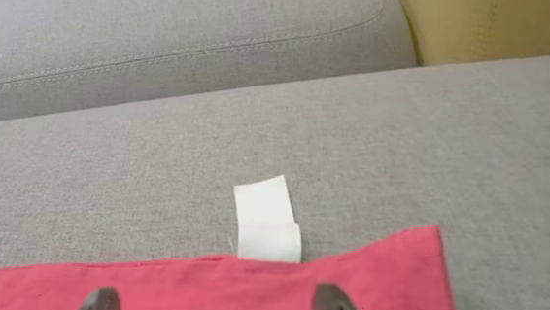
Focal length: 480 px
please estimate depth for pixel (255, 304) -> Roughly 0.182 metres.
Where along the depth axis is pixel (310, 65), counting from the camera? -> 0.514 metres from the camera.
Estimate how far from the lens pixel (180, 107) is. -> It's roughly 0.340 metres from the lens.
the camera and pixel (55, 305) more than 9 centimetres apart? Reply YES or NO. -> YES
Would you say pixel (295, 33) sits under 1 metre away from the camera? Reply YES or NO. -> YES
